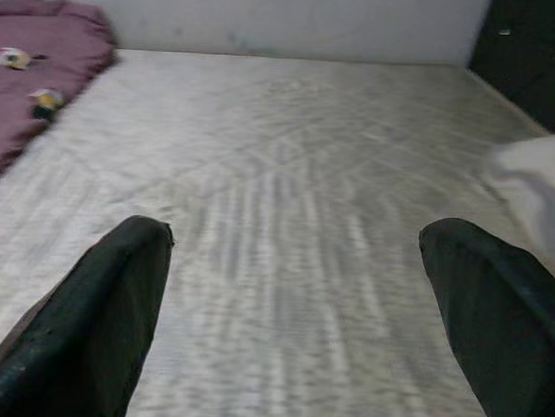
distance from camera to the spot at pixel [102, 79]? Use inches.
~42.6 in.
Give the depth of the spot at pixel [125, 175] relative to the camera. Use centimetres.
~72.3 cm.
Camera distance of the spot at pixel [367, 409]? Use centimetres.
~40.9 cm.
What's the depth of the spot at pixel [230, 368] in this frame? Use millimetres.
~434 mm.
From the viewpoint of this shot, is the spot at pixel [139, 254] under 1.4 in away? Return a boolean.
False
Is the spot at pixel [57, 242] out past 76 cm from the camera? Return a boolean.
False
